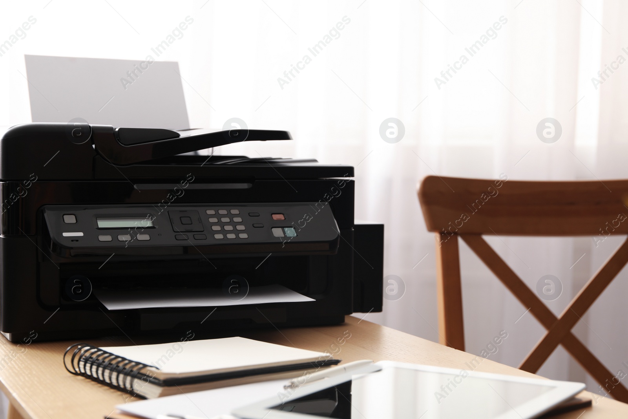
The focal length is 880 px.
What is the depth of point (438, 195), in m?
1.10
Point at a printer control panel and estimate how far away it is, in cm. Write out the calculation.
Position in the image: (188, 224)
Edges: (48, 226), (334, 224)
Apparent size = sqrt((334 - 48)**2 + (226 - 224)**2) = 286 px
Actual size ~ 27.2 cm
Distance = focal length * actual size / apparent size = 880 * 27.2 / 286 = 83.7 cm
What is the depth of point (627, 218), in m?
1.12
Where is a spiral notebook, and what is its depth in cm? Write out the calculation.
Position in the image: (190, 364)
Edges: (65, 367), (338, 360)
Apparent size = sqrt((338 - 65)**2 + (367 - 360)**2) = 273 px
Actual size ~ 21.6 cm
Distance = focal length * actual size / apparent size = 880 * 21.6 / 273 = 69.6 cm
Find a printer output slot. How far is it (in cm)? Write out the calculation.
Position in the image: (185, 283)
Edges: (42, 288), (326, 278)
Apparent size = sqrt((326 - 42)**2 + (288 - 278)**2) = 284 px
Actual size ~ 27.9 cm
Distance = focal length * actual size / apparent size = 880 * 27.9 / 284 = 86.5 cm
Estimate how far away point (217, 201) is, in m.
0.88
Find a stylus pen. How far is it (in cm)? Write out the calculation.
Position in the image: (327, 374)
Edges: (283, 387), (372, 361)
Apparent size = sqrt((372 - 283)**2 + (387 - 361)**2) = 93 px
Actual size ~ 7.1 cm
Distance = focal length * actual size / apparent size = 880 * 7.1 / 93 = 67.2 cm
